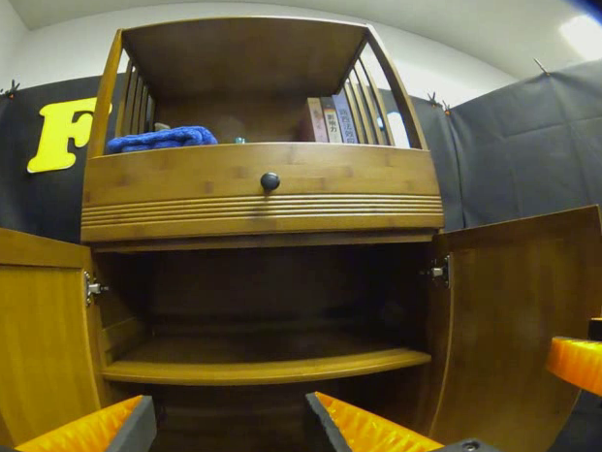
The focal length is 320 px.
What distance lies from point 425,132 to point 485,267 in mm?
1122

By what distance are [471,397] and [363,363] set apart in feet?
0.619

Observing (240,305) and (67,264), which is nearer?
(67,264)

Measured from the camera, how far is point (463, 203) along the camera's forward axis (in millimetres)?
1262

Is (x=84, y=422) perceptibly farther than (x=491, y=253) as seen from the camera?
No

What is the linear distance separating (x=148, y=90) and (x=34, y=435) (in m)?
0.958

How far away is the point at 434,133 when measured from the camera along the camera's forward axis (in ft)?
4.216

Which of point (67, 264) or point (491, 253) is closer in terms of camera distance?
point (67, 264)

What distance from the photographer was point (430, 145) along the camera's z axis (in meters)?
1.263

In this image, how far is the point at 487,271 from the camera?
335mm

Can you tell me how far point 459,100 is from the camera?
138.8 centimetres

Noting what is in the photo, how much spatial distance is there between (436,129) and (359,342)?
3.874 feet

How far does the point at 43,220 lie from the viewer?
70.5 centimetres

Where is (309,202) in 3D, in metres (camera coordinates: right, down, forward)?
(0.013, -0.039, 0.445)

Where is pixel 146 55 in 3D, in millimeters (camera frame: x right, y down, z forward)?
(-355, -517, 616)

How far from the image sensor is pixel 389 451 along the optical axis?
80 millimetres

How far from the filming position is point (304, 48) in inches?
27.28

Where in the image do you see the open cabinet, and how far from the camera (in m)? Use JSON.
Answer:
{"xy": [264, 193], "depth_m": 0.436}
